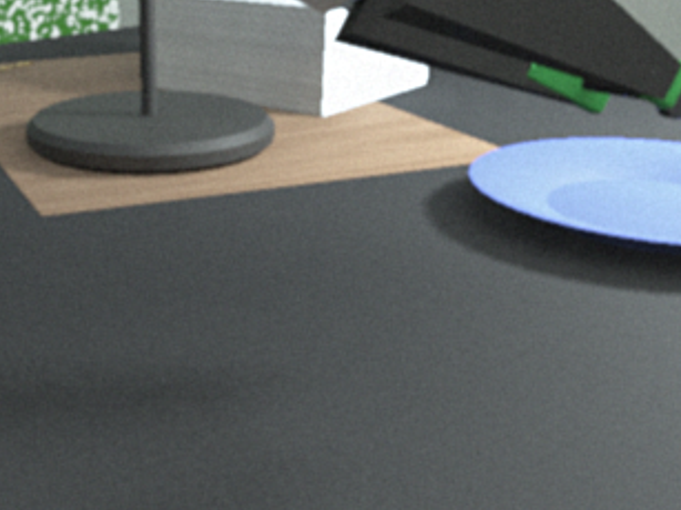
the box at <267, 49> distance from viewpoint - 72.0 cm
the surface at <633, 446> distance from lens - 33.5 cm
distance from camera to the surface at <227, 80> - 74.6 cm
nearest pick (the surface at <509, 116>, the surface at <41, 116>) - the surface at <41, 116>
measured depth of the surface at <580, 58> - 34.5 cm
